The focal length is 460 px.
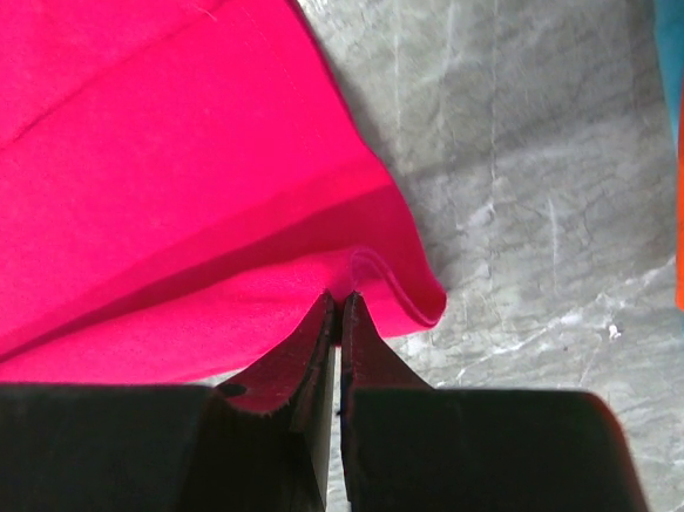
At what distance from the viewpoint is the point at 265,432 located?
47 millimetres

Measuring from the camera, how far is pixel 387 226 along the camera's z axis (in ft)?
0.59

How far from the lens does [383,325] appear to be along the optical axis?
202 mm

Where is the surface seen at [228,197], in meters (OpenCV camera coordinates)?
(-0.046, -0.024, 0.189)

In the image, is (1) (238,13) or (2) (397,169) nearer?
(1) (238,13)

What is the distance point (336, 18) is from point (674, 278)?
0.16 m

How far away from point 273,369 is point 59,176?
6.37 inches

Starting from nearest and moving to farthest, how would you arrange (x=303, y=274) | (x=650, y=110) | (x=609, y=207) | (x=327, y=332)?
1. (x=327, y=332)
2. (x=650, y=110)
3. (x=609, y=207)
4. (x=303, y=274)

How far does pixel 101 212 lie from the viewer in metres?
0.20

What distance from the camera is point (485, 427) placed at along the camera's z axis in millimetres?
32

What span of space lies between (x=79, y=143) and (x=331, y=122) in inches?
4.05

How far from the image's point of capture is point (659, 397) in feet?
0.70

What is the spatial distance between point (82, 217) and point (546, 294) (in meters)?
0.20

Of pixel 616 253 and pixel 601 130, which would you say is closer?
pixel 601 130

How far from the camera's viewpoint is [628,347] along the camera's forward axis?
200 mm

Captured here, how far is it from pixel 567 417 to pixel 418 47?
13.7 centimetres

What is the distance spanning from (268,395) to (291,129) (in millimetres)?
116

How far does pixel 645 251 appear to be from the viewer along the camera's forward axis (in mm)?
172

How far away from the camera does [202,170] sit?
0.18m

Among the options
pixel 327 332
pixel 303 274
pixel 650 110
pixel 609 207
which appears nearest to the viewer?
pixel 327 332

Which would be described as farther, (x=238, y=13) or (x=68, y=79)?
(x=68, y=79)

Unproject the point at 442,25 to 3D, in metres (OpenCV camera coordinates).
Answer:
(0.031, -0.072, 0.140)

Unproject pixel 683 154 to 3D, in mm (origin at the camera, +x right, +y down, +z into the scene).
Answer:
(101, -30, 131)
